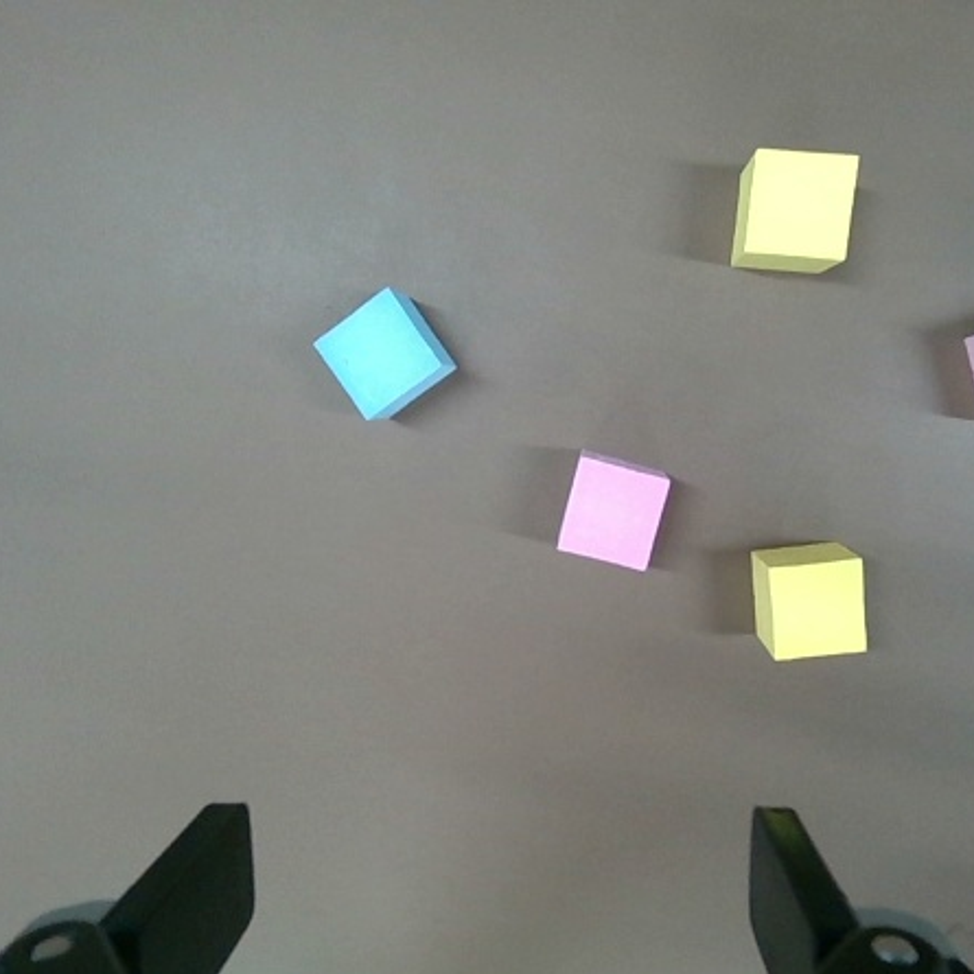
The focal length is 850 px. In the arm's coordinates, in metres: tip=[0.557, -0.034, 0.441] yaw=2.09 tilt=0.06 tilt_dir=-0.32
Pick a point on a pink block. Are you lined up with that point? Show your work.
Pink block: at (618, 497)
Where the gripper would land: (566, 552)
Offset right in the picture: about 0.033 m
Offset up in the picture: about 0.035 m
Picture right, in the arm's axes = (cos(yaw), sin(yaw)) = (cos(2.09), sin(2.09)) = (-0.496, 0.868)
Picture up, in the arm's axes = (-sin(yaw), cos(yaw)) = (-0.868, -0.496)
Move = offset right * picture right + offset up * picture up = 0.033 * (-0.496, 0.868) + 0.035 * (-0.868, -0.496) = (-0.047, 0.011) m
New position = tip + move = (0.557, -0.034) + (-0.047, 0.011) = (0.510, -0.023) m
Length of the move = sqrt((-0.047)^2 + 0.011^2) = 0.048 m
Lined up (within 0.02 m)? 0.048 >= 0.02, so no
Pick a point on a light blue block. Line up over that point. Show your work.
Light blue block: at (384, 351)
Where the gripper would land: (566, 552)
Offset right in the picture: about -0.112 m
Offset up in the picture: about 0.130 m
Picture right, in the arm's axes = (cos(yaw), sin(yaw)) = (cos(2.09), sin(2.09)) = (-0.496, 0.868)
Picture up, in the arm's axes = (-sin(yaw), cos(yaw)) = (-0.868, -0.496)
Move = offset right * picture right + offset up * picture up = -0.112 * (-0.496, 0.868) + 0.130 * (-0.868, -0.496) = (-0.057, -0.162) m
New position = tip + move = (0.557, -0.034) + (-0.057, -0.162) = (0.500, -0.196) m
Length of the move = sqrt((-0.057)^2 + (-0.162)^2) = 0.172 m
Lined up before the move (within 0.02 m)? 0.172 >= 0.02, so no
